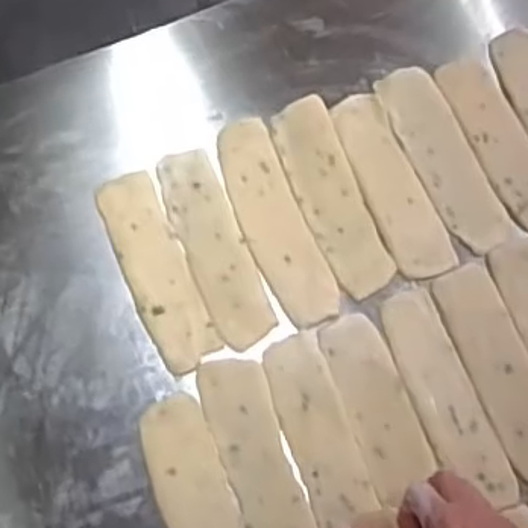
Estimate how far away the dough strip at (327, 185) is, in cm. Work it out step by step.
Opposite edges: (290, 104), (374, 293)
True size ≈ 19.6 cm
Apparent size = √((374 - 290)² + (293 - 104)²) = 207 px
Focal length ≈ 840 px
Depth = focal length × true size / apparent size = 840 × 19.6 / 207 = 79.5 cm
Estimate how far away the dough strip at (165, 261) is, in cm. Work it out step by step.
Opposite edges: (116, 178), (195, 368)
True size ≈ 18.6 cm
Apparent size = √((195 - 116)² + (368 - 178)²) = 206 px
Depth = focal length × true size / apparent size = 840 × 18.6 / 206 = 75.8 cm
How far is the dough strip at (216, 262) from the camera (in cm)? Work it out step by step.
Opposite edges: (175, 154), (257, 342)
True size ≈ 18.9 cm
Apparent size = √((257 - 175)² + (342 - 154)²) = 205 px
Depth = focal length × true size / apparent size = 840 × 18.9 / 205 = 77.4 cm
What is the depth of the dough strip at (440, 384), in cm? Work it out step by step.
Opposite edges: (397, 291), (501, 507)
True size ≈ 20.8 cm
Apparent size = √((501 - 397)² + (507 - 291)²) = 240 px
Depth = focal length × true size / apparent size = 840 × 20.8 / 240 = 72.8 cm
